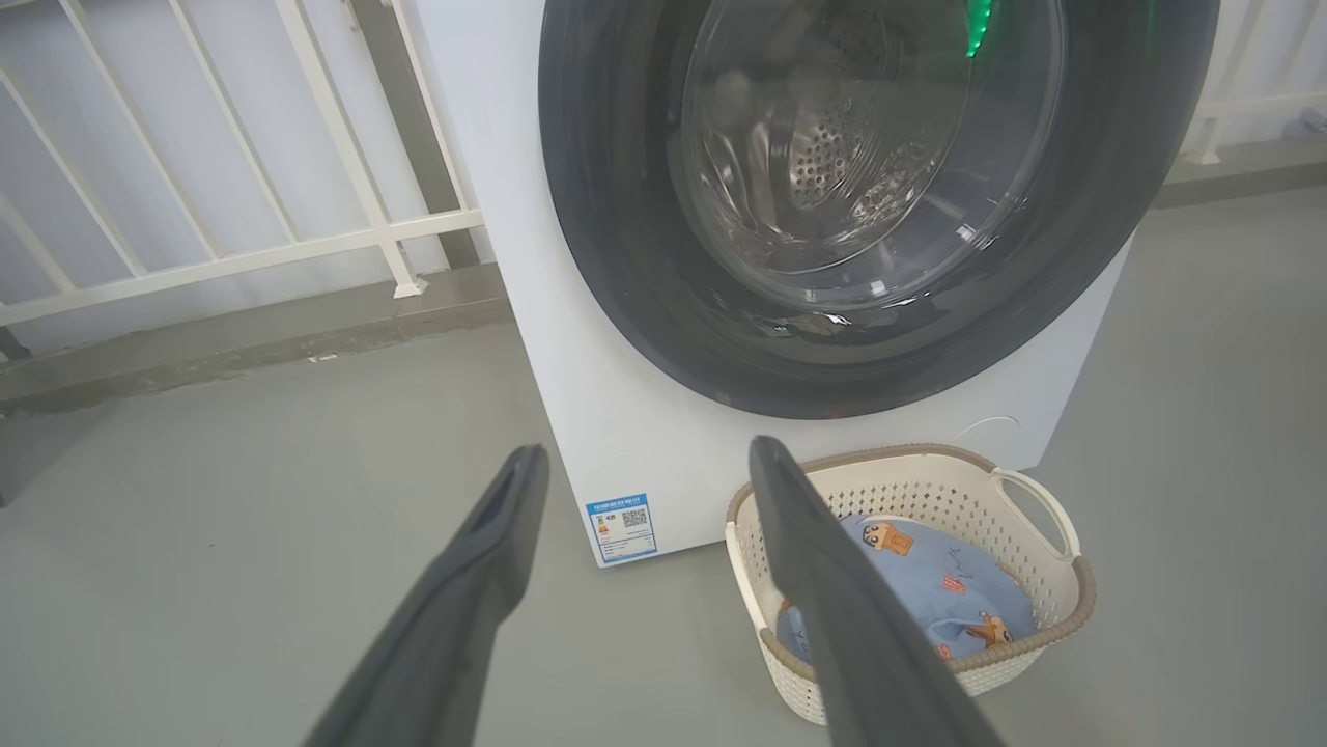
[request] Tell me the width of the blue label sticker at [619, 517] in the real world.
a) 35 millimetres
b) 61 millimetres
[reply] b) 61 millimetres
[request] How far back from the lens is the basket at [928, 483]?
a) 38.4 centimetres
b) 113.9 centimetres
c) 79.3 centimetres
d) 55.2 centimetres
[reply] d) 55.2 centimetres
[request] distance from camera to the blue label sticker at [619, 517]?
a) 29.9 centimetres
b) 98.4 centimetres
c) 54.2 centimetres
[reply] c) 54.2 centimetres
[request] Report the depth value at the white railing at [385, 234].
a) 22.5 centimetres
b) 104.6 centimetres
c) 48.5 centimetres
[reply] b) 104.6 centimetres
